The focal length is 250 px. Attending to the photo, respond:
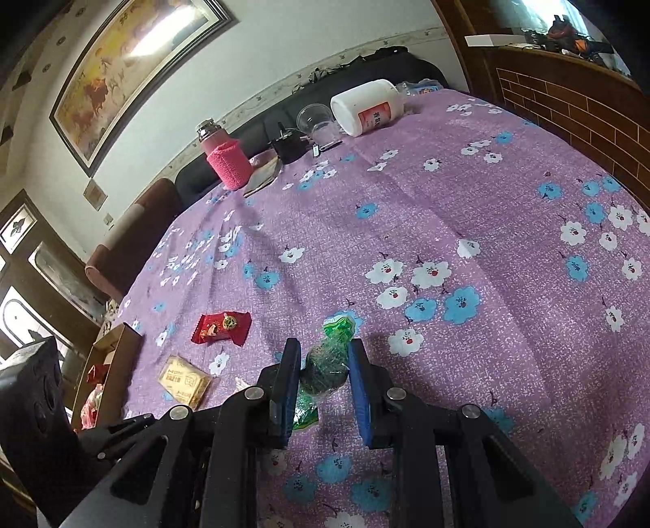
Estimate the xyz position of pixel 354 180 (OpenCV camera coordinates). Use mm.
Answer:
(40, -123, 288)

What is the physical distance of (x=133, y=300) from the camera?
1.462ft

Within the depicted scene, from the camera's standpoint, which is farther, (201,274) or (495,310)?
(201,274)

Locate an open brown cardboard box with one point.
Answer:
(110, 366)

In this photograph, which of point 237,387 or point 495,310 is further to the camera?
point 237,387

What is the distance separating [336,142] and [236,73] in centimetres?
141.1

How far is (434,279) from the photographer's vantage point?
154 mm

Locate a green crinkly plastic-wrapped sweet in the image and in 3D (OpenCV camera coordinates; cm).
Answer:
(329, 366), at (0.4, 4.0, 11.2)

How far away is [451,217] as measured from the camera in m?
0.176

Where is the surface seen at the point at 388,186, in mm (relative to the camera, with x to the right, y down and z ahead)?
(71, -100, 245)

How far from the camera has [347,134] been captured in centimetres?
41.5

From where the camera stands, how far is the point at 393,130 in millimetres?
339

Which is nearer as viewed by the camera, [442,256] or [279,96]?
[442,256]

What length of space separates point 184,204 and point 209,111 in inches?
27.52

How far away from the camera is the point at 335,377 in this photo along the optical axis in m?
0.112

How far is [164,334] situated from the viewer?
28.6 centimetres

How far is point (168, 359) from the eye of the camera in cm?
24.4

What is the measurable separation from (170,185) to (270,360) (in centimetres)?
203.7

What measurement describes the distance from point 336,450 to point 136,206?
6.142 feet
